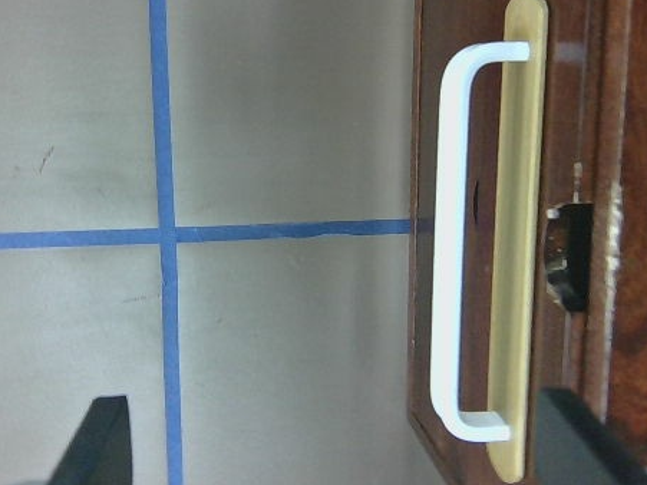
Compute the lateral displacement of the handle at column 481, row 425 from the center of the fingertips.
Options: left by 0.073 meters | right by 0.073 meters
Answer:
right by 0.073 meters
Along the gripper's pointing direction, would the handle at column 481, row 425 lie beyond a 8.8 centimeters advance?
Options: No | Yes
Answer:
Yes
